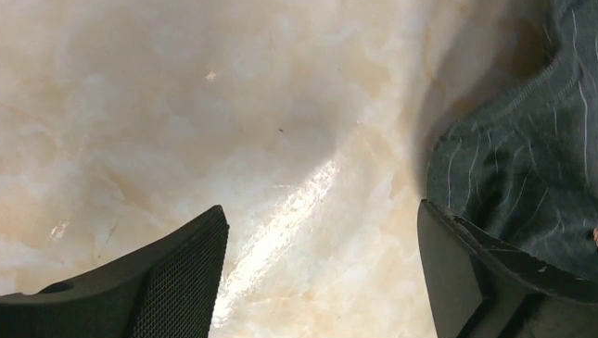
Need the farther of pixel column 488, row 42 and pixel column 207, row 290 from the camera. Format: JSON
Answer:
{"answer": "pixel column 488, row 42"}
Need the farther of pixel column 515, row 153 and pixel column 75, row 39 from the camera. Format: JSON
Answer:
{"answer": "pixel column 515, row 153"}
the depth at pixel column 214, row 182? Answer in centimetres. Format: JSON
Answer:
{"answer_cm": 17.3}
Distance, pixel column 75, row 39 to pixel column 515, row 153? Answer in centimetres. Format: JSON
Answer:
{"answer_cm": 19.8}
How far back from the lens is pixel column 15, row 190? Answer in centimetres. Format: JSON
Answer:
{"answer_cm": 15.2}
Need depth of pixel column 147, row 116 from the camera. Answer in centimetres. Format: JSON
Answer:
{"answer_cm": 15.8}
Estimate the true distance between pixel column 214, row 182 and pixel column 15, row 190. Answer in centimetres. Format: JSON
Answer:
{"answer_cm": 7.1}
